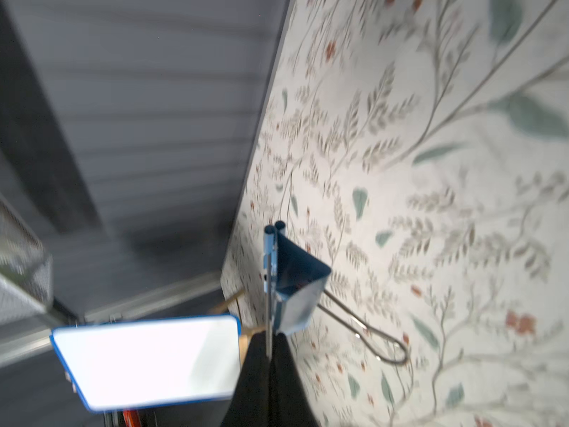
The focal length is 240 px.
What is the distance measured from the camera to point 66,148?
30.8 cm

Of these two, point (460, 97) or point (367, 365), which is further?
point (367, 365)

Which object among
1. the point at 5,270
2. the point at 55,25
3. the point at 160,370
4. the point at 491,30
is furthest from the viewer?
the point at 160,370

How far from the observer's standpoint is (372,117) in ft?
0.702

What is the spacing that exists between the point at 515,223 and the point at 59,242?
632 millimetres

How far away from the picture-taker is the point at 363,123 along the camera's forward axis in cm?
22.2

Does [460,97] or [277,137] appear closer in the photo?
[460,97]

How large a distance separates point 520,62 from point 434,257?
0.123 m

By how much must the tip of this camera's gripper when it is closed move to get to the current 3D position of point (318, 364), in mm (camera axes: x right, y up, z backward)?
(55, -166, -278)

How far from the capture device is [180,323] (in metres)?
0.385

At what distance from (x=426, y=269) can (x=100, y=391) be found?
22.42 inches

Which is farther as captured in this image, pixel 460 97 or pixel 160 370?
pixel 160 370

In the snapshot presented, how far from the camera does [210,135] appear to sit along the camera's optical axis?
15.88 inches

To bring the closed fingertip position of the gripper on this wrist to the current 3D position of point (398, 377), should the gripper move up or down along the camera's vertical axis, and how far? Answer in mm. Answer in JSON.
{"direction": "down", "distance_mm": 102}

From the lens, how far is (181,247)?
64.8cm

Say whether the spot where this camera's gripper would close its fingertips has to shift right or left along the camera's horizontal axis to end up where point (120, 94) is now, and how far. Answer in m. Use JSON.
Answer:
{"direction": "left", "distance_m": 0.204}

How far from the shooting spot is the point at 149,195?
445mm

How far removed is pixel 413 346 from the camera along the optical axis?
0.740 feet

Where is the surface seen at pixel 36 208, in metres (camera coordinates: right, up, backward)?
(-0.393, 0.007, -0.356)

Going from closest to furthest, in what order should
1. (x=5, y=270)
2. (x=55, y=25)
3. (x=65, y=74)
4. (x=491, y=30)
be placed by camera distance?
(x=491, y=30), (x=55, y=25), (x=65, y=74), (x=5, y=270)

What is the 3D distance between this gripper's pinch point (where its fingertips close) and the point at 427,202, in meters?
0.158

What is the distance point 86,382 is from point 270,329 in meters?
0.538

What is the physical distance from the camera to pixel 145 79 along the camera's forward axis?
0.951ft

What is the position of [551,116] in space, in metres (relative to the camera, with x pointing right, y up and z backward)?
(0.135, 0.046, -0.129)

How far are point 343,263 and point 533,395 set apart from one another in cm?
15.9

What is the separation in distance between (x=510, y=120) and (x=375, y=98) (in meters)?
0.094

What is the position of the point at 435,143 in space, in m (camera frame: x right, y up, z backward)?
(0.107, 0.047, -0.176)
